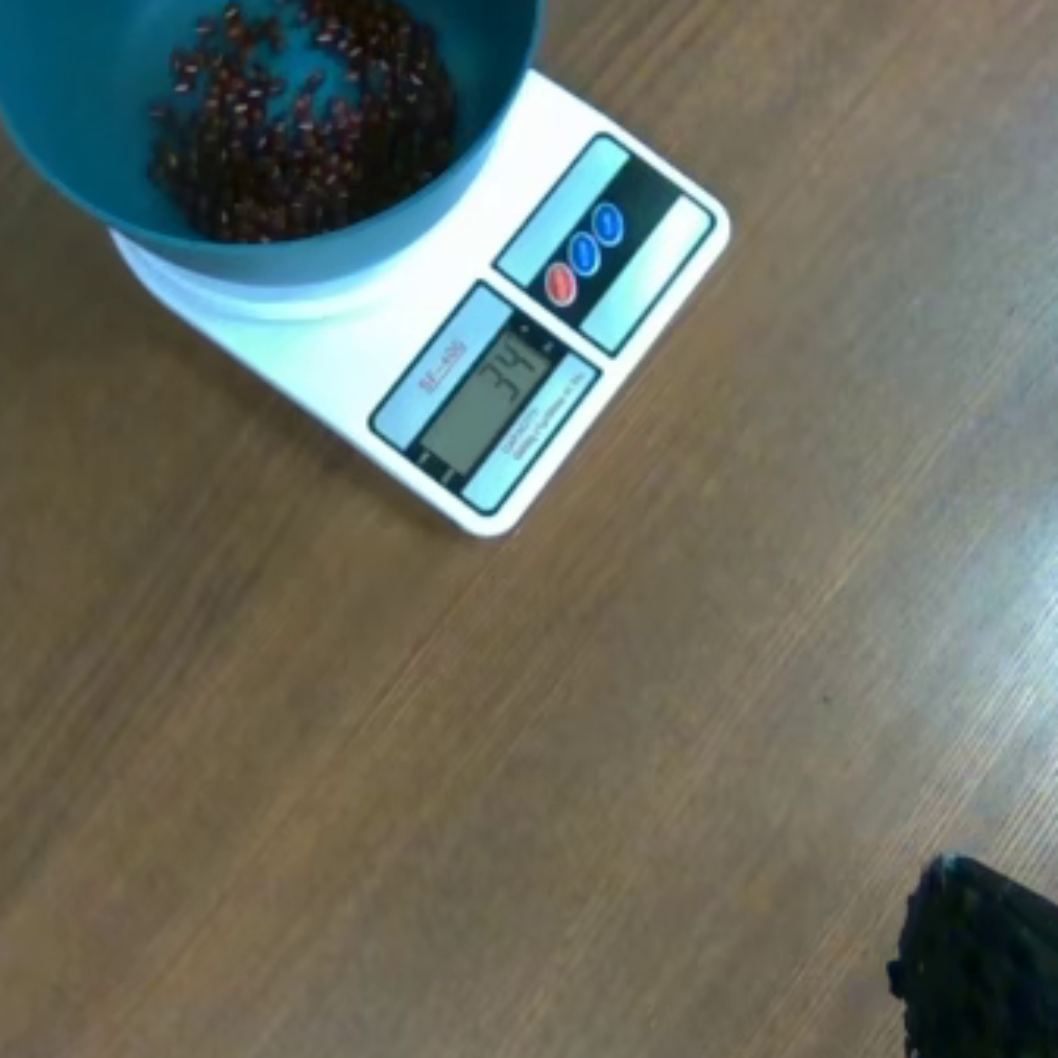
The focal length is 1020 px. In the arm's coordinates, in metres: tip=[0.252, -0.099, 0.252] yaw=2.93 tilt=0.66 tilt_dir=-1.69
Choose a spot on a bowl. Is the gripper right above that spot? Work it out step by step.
Bowl: pixel (73, 104)
Where the gripper would land: (497, 794)
Offset right in the picture ≈ -0.136 m
Offset up in the picture ≈ 0.219 m
Picture right, in the arm's axes = (cos(yaw), sin(yaw)) = (cos(2.93), sin(2.93)) = (-0.978, 0.210)
Picture up, in the arm's axes = (-sin(yaw), cos(yaw)) = (-0.210, -0.978)
Move = offset right · picture right + offset up · picture up = -0.136 · (-0.978, 0.210) + 0.219 · (-0.210, -0.978) = (0.087, -0.243) m
New position = tip + move = (0.252, -0.099) + (0.087, -0.243) = (0.339, -0.342) m
Length of the move = √(0.087² + (-0.243)²) = 0.258 m
Lined up (within 0.02 m)? 0.258 ≥ 0.02, so no
